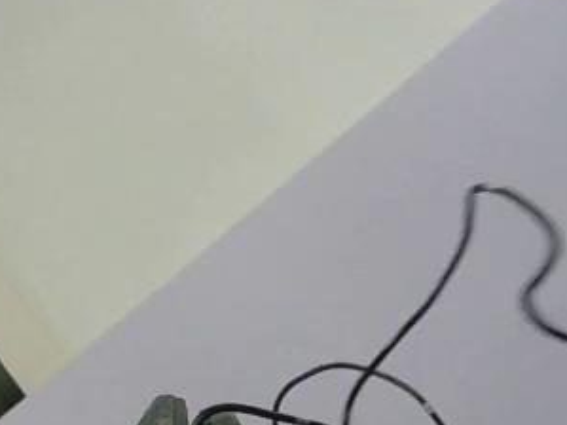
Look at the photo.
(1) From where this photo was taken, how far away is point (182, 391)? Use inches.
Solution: 28.9
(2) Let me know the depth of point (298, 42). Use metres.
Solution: 0.924
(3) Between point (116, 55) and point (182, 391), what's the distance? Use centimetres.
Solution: 39.9
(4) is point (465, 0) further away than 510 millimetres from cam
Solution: Yes
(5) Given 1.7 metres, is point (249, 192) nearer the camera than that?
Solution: Yes
